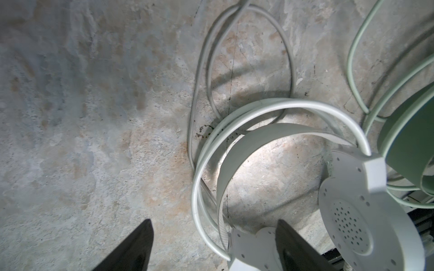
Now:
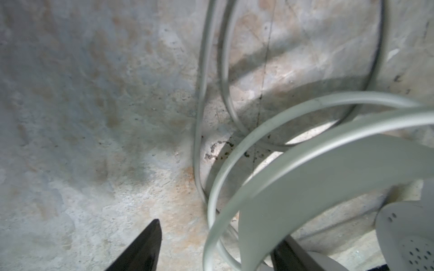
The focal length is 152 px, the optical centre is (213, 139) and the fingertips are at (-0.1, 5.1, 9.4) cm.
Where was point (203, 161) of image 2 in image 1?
[194, 138]
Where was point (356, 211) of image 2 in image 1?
[303, 189]
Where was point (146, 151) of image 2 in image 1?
[158, 128]
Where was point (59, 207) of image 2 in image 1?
[89, 167]
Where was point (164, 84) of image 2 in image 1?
[175, 87]
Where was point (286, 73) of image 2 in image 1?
[243, 86]
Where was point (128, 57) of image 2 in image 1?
[157, 70]
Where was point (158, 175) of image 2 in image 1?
[163, 147]
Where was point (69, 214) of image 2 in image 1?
[94, 174]
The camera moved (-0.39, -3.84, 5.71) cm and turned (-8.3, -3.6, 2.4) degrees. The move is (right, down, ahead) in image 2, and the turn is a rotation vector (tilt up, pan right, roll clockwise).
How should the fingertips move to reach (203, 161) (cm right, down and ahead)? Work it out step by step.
Match in image 1: (194, 138)
Lens distortion: small
With the camera's turn undone = (194, 138) rotated by (8.3, 3.6, -2.4) degrees = (203, 116)
Disparity in y = 116 − 161 = -45 px
Pixels from centre = 116 − 139 = -23 px
Depth = (focal length × move down − pixels from centre × move ahead) ÷ disparity = (152 × (-3.84) − (-23) × 5.71) ÷ (-45) = (-583.68 − (-131.33)) ÷ (-45) = -452.35 ÷ (-45) = 10.1 cm
Right of the camera = (x − centre x) × depth ÷ focal length = (203 − 213) × 10.1 ÷ 152 = -0.7 cm
Down from the camera = (y − centre y) × depth ÷ focal length = (161 − 139) × 10.1 ÷ 152 = 1.5 cm
Offset = (right, down, depth) − fingertips = (-0.7, 1.5, 10.1) − (-0.1, 5.1, 9.4) = (-0.6, -3.6, 0.7) cm
Would closing now pinch that exact spot? no
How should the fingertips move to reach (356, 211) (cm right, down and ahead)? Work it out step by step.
Match in image 1: (303, 189)
Lens distortion: small
With the camera's turn undone = (303, 189) rotated by (8.3, 3.6, -2.4) degrees = (315, 163)
Disparity in y = 163 − 211 = -48 px
Pixels from centre = 163 − 139 = 24 px
Depth = (focal length × move down − pixels from centre × move ahead) ÷ disparity = (152 × (-3.84) − 24 × 5.71) ÷ (-48) = (-583.68 − 137.04) ÷ (-48) = -720.72 ÷ (-48) = 15.0 cm
Right of the camera ≈ 14.2 cm
Down from the camera ≈ 6.7 cm
Offset = (right, down, depth) − fingertips = (14.2, 6.7, 15.0) − (-0.1, 5.1, 9.4) = (14.3, 1.6, 5.6) cm
Would closing now pinch that exact spot? no
